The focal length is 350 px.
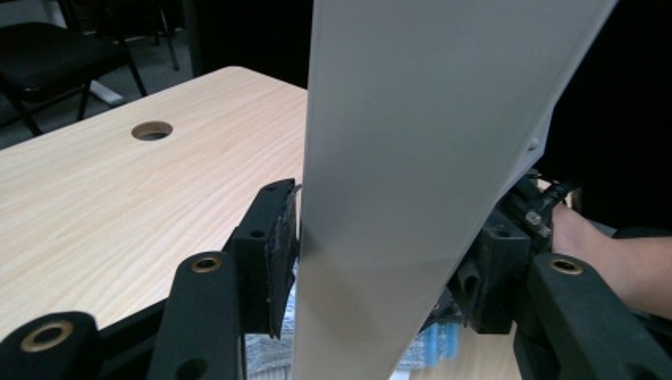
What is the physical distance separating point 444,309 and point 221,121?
15.65 inches

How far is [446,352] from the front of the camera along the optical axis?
23.6 centimetres

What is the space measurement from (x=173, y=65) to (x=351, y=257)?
2245mm

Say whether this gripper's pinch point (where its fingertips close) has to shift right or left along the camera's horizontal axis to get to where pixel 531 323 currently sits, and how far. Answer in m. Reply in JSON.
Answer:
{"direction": "right", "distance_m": 0.030}

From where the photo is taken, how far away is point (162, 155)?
0.411 meters

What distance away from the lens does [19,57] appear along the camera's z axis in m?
1.004

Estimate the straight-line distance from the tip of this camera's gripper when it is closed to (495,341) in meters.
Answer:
0.236

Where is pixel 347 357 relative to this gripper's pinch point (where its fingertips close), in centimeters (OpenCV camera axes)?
(-0.5, 5.6, 1.8)

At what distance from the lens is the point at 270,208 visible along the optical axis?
8.8cm

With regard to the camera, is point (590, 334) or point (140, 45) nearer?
point (590, 334)

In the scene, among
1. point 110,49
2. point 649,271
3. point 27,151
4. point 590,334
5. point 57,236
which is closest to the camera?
point 590,334

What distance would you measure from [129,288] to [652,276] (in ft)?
1.260

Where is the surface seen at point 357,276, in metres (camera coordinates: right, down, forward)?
(0.006, 0.023, 0.092)

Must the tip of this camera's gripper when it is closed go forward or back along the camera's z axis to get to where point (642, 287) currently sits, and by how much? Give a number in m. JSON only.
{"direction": "forward", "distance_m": 0.118}

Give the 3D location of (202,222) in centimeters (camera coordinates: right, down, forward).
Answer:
(-13.2, 3.1, 33.9)

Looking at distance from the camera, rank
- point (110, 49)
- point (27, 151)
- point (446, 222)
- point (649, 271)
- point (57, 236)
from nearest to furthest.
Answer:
point (446, 222)
point (649, 271)
point (57, 236)
point (27, 151)
point (110, 49)

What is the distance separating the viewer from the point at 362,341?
0.117 meters

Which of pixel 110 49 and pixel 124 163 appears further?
pixel 110 49

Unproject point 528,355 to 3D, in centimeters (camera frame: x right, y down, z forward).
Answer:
(3.8, 3.2, 6.7)

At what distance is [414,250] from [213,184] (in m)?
0.341

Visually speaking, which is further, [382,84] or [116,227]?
[116,227]

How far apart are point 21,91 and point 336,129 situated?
4.040 feet

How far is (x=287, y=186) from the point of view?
10.2 centimetres

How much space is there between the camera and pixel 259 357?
0.236m

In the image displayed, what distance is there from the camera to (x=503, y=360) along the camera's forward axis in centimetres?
26.8

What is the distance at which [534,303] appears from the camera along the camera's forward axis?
2.60 inches

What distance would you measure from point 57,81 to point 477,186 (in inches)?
50.34
